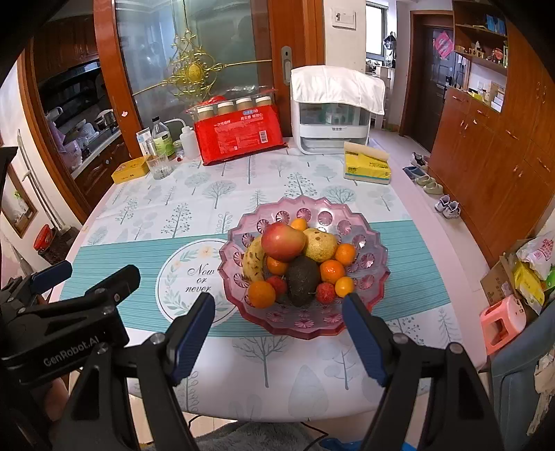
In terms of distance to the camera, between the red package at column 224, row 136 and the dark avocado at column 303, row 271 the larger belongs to the red package.
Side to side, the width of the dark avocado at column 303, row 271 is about 5 centimeters.
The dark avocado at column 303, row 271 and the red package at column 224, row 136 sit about 53 centimeters from each other.
